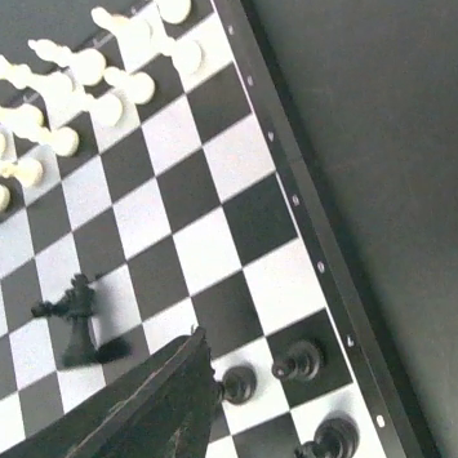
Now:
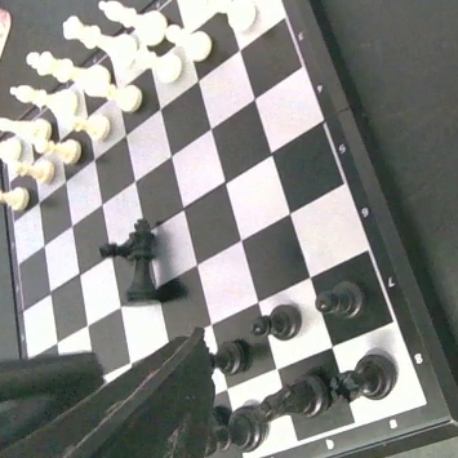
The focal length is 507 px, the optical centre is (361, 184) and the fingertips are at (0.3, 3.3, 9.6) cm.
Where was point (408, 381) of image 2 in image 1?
[370, 445]
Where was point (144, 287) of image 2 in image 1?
[83, 349]
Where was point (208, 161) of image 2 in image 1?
[152, 211]
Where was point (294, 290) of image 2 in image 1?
[248, 350]
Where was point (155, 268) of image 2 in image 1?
[95, 327]
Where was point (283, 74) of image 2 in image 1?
[231, 119]
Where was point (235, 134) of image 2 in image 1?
[181, 182]
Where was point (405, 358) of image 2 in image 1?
[366, 420]
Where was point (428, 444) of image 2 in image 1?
out of view
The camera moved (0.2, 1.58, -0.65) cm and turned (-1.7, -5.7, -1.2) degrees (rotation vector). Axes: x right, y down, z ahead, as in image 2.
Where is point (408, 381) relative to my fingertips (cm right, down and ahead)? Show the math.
Same point in image 1: (370, 445)
Lens distortion: small
Without the rotation = (370, 445) rotated by (1.7, 5.7, 1.2) degrees = (415, 428)
Shift in y = 428 - 381 = 47 px
Pixels from centre = 428 - 184 = 244 px
Depth = (focal length * move down - pixels from centre * move ahead) / shift = (507 * 1.58 - 244 * (-0.65)) / 47 = (801.06 - (-158.6)) / 47 = 959.66 / 47 = 20.4 cm
Right of the camera = (x - centre x) * depth / focal length = (408 - 361) * 20.4 / 507 = 1.9 cm
Down from the camera = (y - centre y) * depth / focal length = (381 - 184) * 20.4 / 507 = 7.9 cm
From the fingertips = (right, down, depth) - fingertips = (1.9, 7.9, 20.4) - (0.3, 3.3, 9.6) = (1.6, 4.6, 10.8) cm
Would closing now pinch that exact spot? no
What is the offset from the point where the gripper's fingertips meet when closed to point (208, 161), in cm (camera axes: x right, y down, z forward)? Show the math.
Same point in image 1: (152, 211)
Lens distortion: small
Without the rotation = (152, 211) rotated by (1.7, 5.7, 1.2) degrees = (209, 192)
Shift in y = 192 - 161 = 31 px
Pixels from centre = 192 - 184 = 8 px
Depth = (focal length * move down - pixels from centre * move ahead) / shift = (507 * 1.58 - 8 * (-0.65)) / 31 = (801.06 - (-5.2)) / 31 = 806.26 / 31 = 26.0 cm
Right of the camera = (x - centre x) * depth / focal length = (208 - 361) * 26.0 / 507 = -7.8 cm
Down from the camera = (y - centre y) * depth / focal length = (161 - 184) * 26.0 / 507 = -1.2 cm
From the fingertips = (right, down, depth) - fingertips = (-7.8, -1.2, 26.0) - (0.3, 3.3, 9.6) = (-8.1, -4.5, 16.4) cm
Would closing now pinch that exact spot? no
